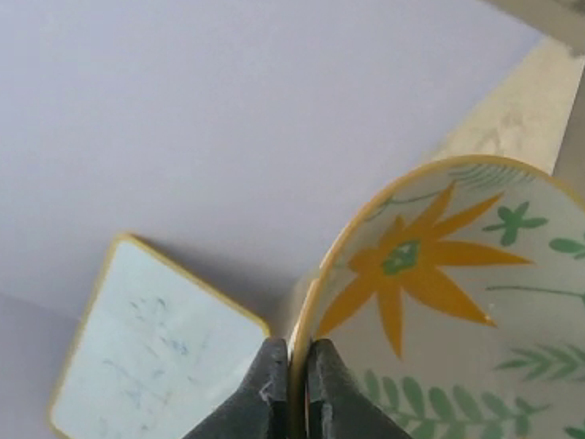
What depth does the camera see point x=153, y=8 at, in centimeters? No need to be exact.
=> 47 cm
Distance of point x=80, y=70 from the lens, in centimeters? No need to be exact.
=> 52 cm
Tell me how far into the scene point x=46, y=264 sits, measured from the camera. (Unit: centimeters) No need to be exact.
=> 78 cm
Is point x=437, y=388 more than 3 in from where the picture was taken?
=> Yes
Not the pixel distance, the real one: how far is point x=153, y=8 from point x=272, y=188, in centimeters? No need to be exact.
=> 19 cm
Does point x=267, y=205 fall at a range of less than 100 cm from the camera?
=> Yes
